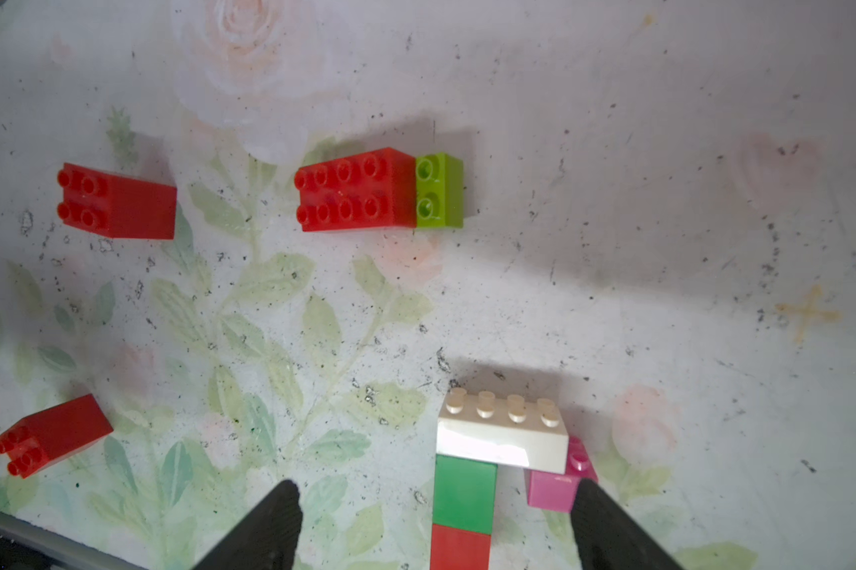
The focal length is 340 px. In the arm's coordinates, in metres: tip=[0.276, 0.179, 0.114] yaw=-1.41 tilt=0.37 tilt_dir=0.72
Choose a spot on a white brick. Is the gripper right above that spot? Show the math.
White brick: pixel (501, 436)
Spot straight below the gripper: (473, 367)
Gap right in the image: about 0.018 m
Gap up in the image: about -0.021 m
Image right, in the arm's axes = (cos(yaw), sin(yaw)) = (cos(-1.41), sin(-1.41)) = (0.160, -0.987)
Image up, in the arm's axes = (-sin(yaw), cos(yaw)) = (0.987, 0.160)
Move = gap right * image right + gap up * image up = 0.018 * (0.160, -0.987) + (-0.021) * (0.987, 0.160) = (-0.018, -0.021) m
Target = tip + move = (0.276, 0.179) + (-0.018, -0.021) = (0.258, 0.158) m
Length of the move = sqrt((-0.018)^2 + (-0.021)^2) = 0.028 m
Lined up (within 0.02 m)? 0.028 >= 0.02, so no
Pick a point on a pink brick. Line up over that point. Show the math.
Pink brick: pixel (550, 488)
Spot straight below the gripper: (473, 367)
Gap right in the image: about 0.042 m
Gap up in the image: about -0.044 m
Image right, in the arm's axes = (cos(yaw), sin(yaw)) = (cos(-1.41), sin(-1.41)) = (0.160, -0.987)
Image up, in the arm's axes = (-sin(yaw), cos(yaw)) = (0.987, 0.160)
Move = gap right * image right + gap up * image up = 0.042 * (0.160, -0.987) + (-0.044) * (0.987, 0.160) = (-0.037, -0.048) m
Target = tip + move = (0.276, 0.179) + (-0.037, -0.048) = (0.239, 0.131) m
Length of the move = sqrt((-0.037)^2 + (-0.048)^2) = 0.061 m
Already lined up (within 0.02 m)? 0.061 >= 0.02, so no
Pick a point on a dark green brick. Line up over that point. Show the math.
Dark green brick: pixel (464, 493)
Spot straight below the gripper: (473, 367)
Gap right in the image: about -0.001 m
Gap up in the image: about -0.054 m
Image right, in the arm's axes = (cos(yaw), sin(yaw)) = (cos(-1.41), sin(-1.41)) = (0.160, -0.987)
Image up, in the arm's axes = (-sin(yaw), cos(yaw)) = (0.987, 0.160)
Move = gap right * image right + gap up * image up = -0.001 * (0.160, -0.987) + (-0.054) * (0.987, 0.160) = (-0.053, -0.008) m
Target = tip + move = (0.276, 0.179) + (-0.053, -0.008) = (0.223, 0.171) m
Length of the move = sqrt((-0.053)^2 + (-0.008)^2) = 0.054 m
Already lined up (within 0.02 m)? 0.054 >= 0.02, so no
